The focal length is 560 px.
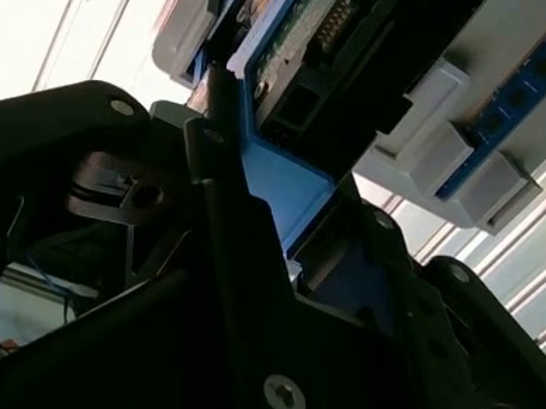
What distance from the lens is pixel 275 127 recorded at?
4.84 inches

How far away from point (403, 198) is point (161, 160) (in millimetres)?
229

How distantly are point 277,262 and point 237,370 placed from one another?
0.077 feet

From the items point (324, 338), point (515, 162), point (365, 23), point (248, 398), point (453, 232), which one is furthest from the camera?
point (453, 232)

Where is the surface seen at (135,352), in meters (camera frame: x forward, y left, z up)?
(0.069, 0.017, -0.018)

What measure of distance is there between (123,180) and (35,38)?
0.621 ft

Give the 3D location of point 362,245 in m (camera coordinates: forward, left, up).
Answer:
(0.116, -0.018, -0.008)

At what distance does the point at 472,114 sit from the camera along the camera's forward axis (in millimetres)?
284

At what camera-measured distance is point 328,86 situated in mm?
116

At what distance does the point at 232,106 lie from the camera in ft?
0.436

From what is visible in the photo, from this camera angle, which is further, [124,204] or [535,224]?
[535,224]

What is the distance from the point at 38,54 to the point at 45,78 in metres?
0.013

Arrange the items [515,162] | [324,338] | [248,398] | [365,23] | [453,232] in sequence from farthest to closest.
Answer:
[453,232] > [515,162] > [365,23] > [324,338] > [248,398]

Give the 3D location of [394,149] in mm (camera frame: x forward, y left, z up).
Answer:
(285, -61, 28)

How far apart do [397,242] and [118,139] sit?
0.061 metres

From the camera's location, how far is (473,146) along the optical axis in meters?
0.275

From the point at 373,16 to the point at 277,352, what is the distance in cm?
6.9

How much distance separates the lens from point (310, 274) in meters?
0.132

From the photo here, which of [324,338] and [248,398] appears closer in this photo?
[248,398]

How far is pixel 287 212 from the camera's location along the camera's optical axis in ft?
0.430

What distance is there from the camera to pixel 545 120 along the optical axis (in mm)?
290

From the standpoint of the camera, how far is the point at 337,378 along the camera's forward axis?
7.9 centimetres

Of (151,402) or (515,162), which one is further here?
(515,162)
